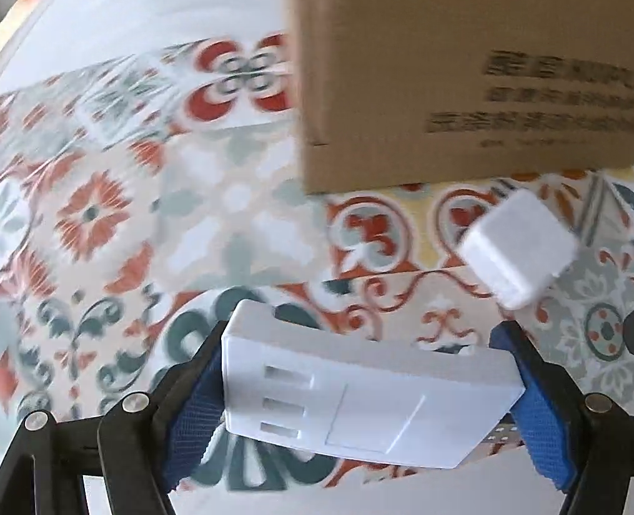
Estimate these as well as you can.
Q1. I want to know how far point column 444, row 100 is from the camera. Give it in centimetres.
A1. Looks like 13.2 centimetres.

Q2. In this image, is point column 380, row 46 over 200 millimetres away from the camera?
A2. No

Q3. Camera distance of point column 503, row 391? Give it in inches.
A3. 3.4 inches from the camera.

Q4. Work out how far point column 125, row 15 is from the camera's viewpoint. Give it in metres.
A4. About 0.284 metres from the camera.

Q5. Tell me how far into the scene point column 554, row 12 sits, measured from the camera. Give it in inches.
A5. Close to 3.5 inches.

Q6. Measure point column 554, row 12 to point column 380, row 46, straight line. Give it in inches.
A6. They're about 2.4 inches apart.

